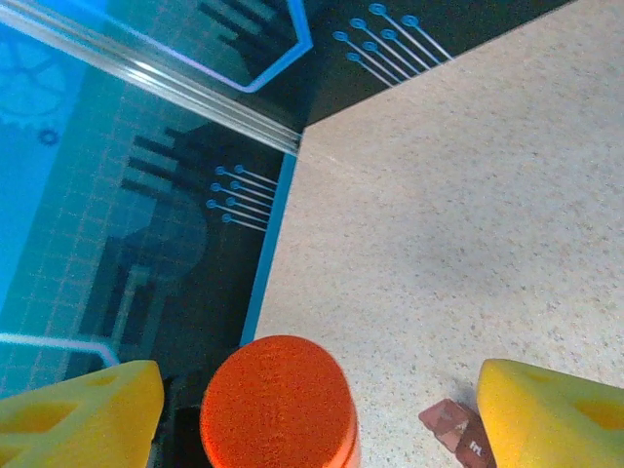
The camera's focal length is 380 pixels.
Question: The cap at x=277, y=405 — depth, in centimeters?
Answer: 12.3 cm

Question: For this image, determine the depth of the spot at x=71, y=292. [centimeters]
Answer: 64.4 cm

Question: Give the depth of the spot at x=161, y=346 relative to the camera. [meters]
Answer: 0.722 m

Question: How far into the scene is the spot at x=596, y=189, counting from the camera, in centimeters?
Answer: 32.6 cm

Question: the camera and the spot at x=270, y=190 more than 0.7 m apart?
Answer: Yep

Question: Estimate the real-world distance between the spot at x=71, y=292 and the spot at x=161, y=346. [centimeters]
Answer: 18.4 cm

